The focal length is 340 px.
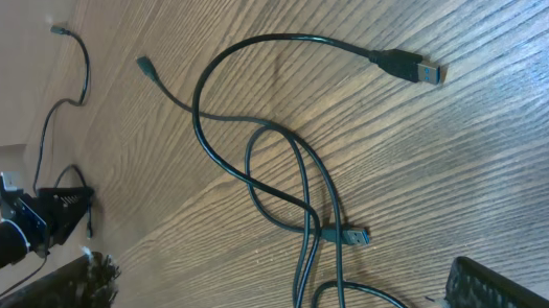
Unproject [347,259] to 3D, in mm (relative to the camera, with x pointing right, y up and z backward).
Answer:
(58, -83, -267)

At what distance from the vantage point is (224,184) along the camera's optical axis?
35.5cm

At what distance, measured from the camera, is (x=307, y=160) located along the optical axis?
0.278 m

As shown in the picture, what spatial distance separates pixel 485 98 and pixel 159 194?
0.384 metres

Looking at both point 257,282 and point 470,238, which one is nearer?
point 470,238

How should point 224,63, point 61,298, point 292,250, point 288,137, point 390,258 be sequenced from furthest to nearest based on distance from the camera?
point 224,63 → point 292,250 → point 288,137 → point 390,258 → point 61,298

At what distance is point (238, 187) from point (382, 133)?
0.528 ft

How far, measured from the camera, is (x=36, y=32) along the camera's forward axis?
559mm

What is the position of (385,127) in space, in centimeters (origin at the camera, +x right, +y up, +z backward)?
(7.6, 1.8, -23.0)

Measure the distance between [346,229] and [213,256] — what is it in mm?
186

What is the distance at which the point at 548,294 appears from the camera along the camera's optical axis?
0.599 feet

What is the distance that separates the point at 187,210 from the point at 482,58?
0.335 meters

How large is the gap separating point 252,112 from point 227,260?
0.169 m

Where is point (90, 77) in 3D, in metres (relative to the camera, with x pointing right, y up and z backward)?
(-0.288, 0.120, -0.536)

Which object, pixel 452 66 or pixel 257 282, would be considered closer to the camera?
pixel 452 66

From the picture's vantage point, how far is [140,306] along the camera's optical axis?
21.31 inches

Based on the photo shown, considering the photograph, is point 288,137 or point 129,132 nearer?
point 288,137

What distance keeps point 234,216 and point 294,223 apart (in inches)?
3.08

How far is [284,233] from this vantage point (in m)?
0.308

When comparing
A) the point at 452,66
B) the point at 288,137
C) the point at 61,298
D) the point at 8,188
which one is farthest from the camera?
the point at 8,188

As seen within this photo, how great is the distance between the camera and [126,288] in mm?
569

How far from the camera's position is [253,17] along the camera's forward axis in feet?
0.962

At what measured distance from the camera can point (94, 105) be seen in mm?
542
